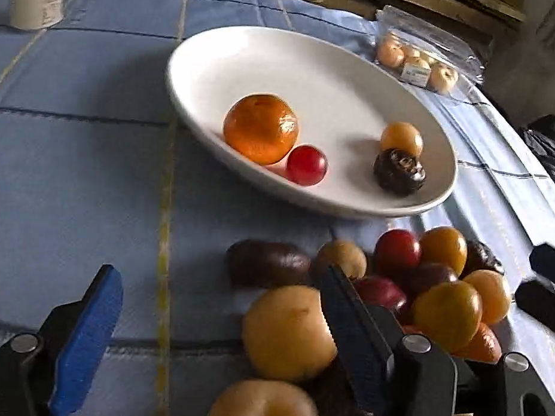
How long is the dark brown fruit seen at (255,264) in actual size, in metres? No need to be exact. 0.04 m.
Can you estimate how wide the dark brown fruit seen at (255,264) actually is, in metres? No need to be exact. 0.02 m.
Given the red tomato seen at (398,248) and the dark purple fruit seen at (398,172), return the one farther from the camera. The dark purple fruit.
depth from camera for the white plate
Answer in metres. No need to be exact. 0.35 m.
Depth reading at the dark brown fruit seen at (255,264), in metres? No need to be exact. 0.17 m.
